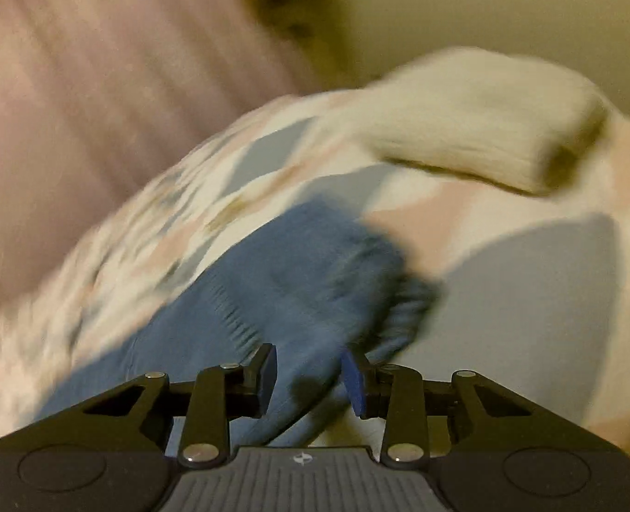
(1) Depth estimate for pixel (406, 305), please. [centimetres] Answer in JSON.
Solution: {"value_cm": 18.9}
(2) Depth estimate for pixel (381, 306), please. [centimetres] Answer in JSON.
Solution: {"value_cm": 18.3}
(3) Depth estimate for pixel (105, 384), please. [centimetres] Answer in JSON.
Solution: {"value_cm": 26.6}
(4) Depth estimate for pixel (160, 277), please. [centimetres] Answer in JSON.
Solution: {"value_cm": 52.4}
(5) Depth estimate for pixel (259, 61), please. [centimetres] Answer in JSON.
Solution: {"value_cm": 178.3}
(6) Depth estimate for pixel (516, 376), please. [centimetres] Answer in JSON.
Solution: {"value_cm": 13.0}
